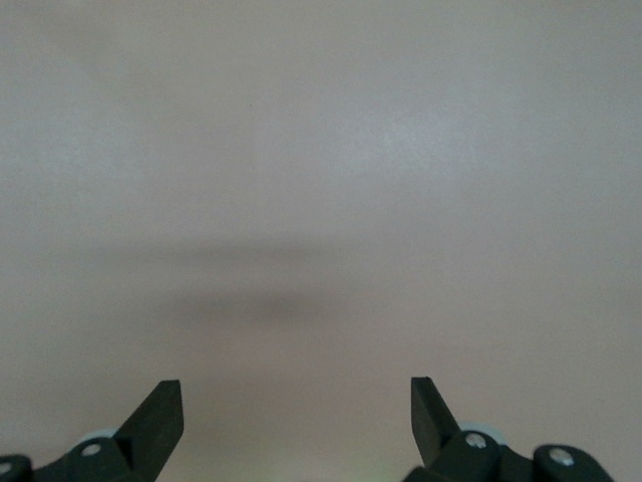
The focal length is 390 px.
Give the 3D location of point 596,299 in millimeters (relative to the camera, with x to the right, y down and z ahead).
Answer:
(433, 91, 610)

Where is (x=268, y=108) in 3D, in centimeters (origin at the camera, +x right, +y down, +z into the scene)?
(-8.4, -20.4, 59.1)

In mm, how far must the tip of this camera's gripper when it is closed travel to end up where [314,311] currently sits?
478

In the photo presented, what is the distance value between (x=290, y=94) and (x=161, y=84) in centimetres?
20.0

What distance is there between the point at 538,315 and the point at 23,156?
856 millimetres

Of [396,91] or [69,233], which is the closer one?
[396,91]

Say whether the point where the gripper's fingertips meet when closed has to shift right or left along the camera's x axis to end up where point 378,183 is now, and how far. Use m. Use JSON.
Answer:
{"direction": "right", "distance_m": 0.096}

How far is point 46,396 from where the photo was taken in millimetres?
663

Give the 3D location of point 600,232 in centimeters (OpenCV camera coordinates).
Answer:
(42.8, -1.6, 59.4)

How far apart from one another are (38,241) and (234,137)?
36.4 centimetres

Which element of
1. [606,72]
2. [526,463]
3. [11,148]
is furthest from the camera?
[11,148]

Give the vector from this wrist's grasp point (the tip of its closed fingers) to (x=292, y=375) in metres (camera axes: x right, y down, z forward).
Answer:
(-0.041, 0.162, 0.486)

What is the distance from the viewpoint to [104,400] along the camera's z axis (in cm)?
66.0

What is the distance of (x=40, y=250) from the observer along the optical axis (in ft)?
2.06

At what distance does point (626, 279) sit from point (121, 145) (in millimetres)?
819

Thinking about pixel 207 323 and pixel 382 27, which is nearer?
pixel 382 27

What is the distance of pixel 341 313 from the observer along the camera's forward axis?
0.64 meters

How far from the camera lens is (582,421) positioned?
25.18 inches

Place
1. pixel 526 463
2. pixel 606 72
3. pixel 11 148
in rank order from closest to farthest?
pixel 526 463
pixel 606 72
pixel 11 148

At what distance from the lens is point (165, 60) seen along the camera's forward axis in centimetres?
58.5

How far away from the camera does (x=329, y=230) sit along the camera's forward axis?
24.29 inches

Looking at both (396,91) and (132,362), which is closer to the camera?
(396,91)

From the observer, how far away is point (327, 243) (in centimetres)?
61.9

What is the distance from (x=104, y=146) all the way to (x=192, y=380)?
40.6 cm

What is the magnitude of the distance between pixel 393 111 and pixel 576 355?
0.49 meters

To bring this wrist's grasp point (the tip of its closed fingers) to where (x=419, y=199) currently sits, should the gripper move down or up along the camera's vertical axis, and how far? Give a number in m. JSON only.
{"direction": "up", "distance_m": 0.127}

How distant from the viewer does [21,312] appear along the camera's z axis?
64.3 cm
